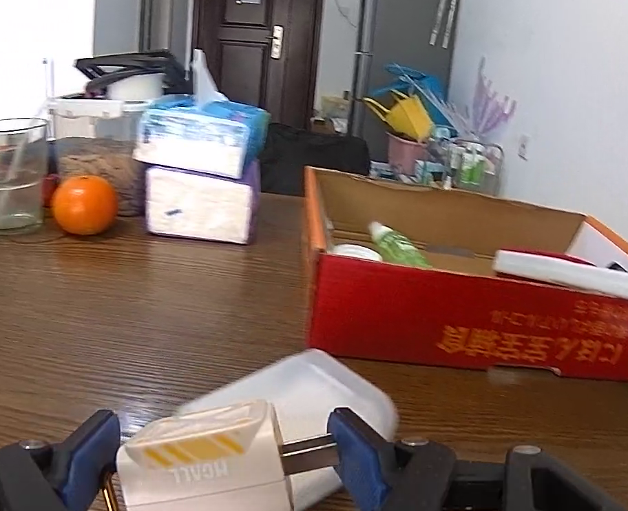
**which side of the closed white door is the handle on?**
The door is dark brown; handle's on the right

**How much distance separates the camera from the table at (22, 329)?**
11.9 inches.

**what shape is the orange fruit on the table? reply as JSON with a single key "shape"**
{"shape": "round"}

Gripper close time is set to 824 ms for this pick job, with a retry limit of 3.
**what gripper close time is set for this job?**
The gripper close time is set to 824 ms.

**Quick one: depth of the red box at (469, 329)?**
12.8 inches.

**If I'm looking through this camera, how far away is the spot at (204, 474)?**
4.6 inches.

**Tell me the distance from the viewpoint to the spot at (407, 40).**
113.4 inches.

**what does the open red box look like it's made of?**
Cardboard

